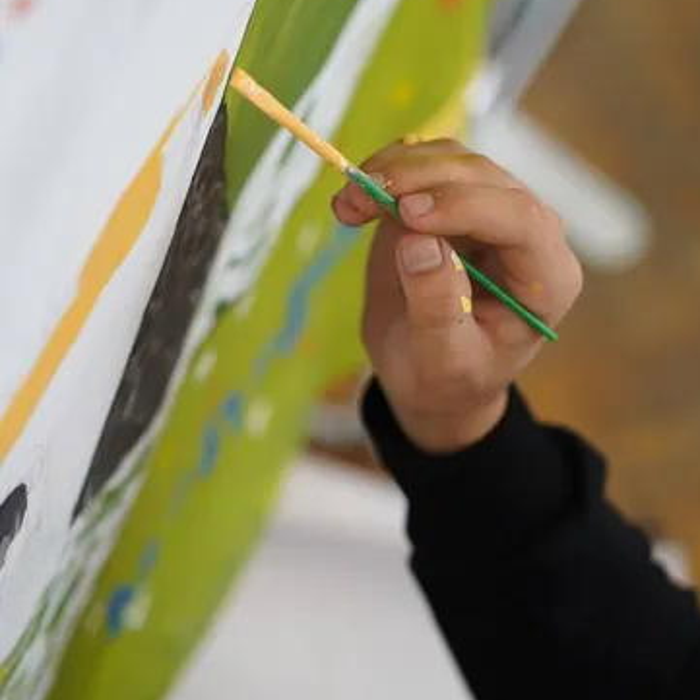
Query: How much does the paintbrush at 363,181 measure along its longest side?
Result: 170 millimetres
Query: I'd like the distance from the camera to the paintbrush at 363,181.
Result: 845 millimetres
